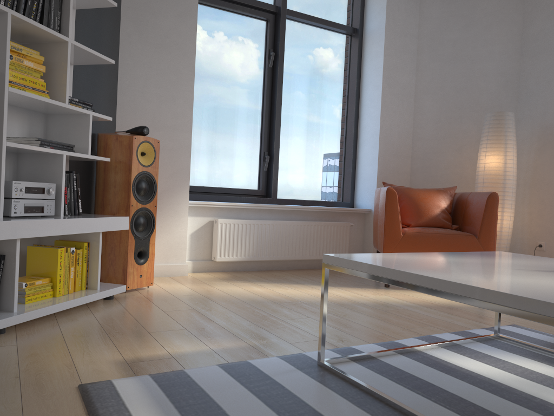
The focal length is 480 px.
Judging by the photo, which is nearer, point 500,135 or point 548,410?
point 548,410

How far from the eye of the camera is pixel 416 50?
197 inches

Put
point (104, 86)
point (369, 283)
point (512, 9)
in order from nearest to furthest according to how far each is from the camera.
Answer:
point (104, 86) < point (369, 283) < point (512, 9)

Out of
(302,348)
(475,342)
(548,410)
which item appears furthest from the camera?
(475,342)

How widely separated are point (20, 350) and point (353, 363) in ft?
4.33

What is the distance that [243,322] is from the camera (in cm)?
250

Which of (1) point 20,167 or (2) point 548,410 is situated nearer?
(2) point 548,410

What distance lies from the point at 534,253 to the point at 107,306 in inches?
152

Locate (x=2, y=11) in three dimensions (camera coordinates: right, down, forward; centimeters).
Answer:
(-123, -88, 216)

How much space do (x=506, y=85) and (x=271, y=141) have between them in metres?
2.42

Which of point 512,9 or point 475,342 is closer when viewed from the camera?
point 475,342

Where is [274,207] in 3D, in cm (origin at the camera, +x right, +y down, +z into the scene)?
(-2, -1, 432)

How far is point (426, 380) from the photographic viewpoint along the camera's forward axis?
1759 millimetres

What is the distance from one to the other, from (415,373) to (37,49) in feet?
8.16

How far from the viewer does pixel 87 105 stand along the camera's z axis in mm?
2800

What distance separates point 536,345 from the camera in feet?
7.56

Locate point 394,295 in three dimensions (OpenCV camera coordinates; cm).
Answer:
(85, 63, 347)

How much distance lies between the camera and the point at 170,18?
12.2ft

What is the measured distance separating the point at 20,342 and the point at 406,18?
14.8ft

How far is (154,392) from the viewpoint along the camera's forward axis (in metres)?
1.53

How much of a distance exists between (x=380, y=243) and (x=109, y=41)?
254 cm

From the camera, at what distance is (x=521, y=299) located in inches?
45.3

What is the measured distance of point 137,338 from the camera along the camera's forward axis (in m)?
2.14
